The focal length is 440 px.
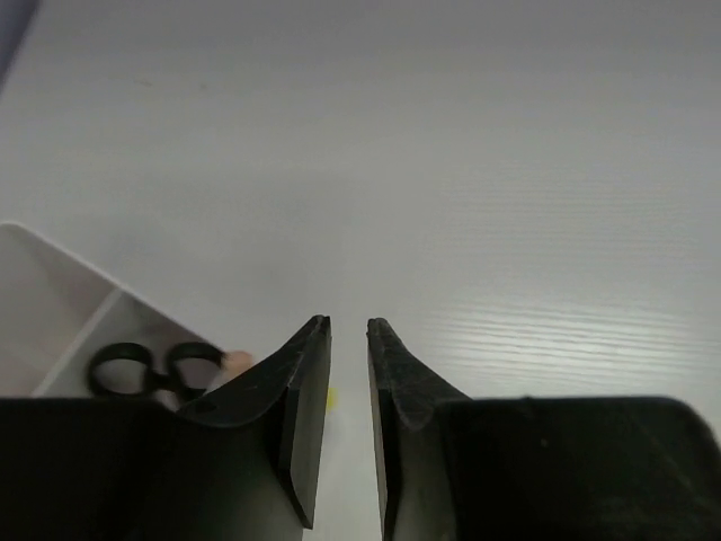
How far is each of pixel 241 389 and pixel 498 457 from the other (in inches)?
2.51

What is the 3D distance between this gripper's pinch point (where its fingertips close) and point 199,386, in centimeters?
8.4

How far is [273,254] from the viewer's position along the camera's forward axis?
0.983 ft

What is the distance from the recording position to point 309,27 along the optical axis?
0.376 meters

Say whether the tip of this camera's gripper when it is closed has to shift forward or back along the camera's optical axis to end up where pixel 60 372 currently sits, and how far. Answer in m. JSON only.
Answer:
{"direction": "forward", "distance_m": 0.020}

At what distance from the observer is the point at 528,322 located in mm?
272

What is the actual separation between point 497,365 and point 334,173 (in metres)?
0.173

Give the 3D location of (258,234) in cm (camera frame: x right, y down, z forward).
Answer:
(-7.3, -2.9, 30.5)

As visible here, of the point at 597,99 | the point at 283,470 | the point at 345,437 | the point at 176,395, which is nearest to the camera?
the point at 283,470

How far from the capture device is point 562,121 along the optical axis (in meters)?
0.325

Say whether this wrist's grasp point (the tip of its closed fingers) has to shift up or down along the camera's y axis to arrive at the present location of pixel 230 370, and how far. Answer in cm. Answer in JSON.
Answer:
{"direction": "down", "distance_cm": 2.1}

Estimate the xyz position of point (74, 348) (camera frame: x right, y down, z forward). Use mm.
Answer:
(-113, 28, 170)

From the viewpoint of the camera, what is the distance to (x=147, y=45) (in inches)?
14.99

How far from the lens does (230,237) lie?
30.6cm

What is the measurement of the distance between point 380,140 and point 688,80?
239 mm

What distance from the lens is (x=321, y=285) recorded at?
28.9 centimetres

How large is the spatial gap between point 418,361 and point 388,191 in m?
0.225

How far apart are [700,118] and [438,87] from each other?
0.191m

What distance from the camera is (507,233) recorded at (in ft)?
0.965

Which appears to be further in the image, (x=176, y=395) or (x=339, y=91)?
(x=339, y=91)

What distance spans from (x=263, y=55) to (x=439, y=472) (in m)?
0.397

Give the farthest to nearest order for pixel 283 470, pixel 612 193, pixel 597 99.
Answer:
pixel 597 99 > pixel 612 193 > pixel 283 470

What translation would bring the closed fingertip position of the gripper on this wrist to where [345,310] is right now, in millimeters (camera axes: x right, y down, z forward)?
(-6, 5, 132)

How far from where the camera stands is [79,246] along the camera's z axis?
1.019 feet

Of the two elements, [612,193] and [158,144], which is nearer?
[612,193]

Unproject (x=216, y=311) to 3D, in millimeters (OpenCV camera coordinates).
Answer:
(-96, 23, 287)

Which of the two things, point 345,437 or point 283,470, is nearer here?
point 283,470
